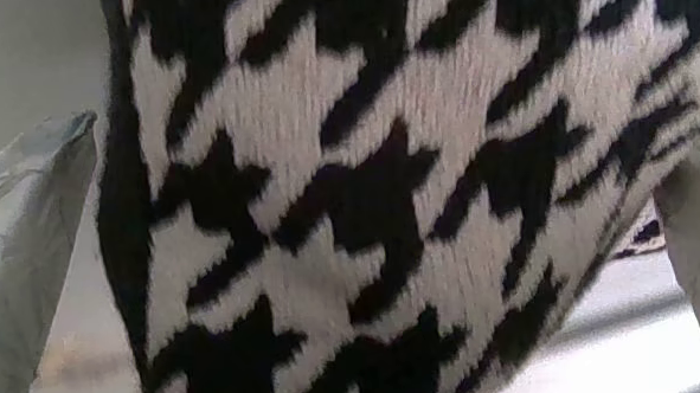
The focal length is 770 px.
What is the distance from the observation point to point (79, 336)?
0.172 meters

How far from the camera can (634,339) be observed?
31.2 cm

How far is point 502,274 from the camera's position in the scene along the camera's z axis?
0.115 metres

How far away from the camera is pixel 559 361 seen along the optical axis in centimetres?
28.3

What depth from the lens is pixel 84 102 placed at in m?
0.172

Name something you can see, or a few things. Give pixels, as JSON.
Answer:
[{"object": "cushion", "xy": [450, 40]}]

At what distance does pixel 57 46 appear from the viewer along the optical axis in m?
0.169
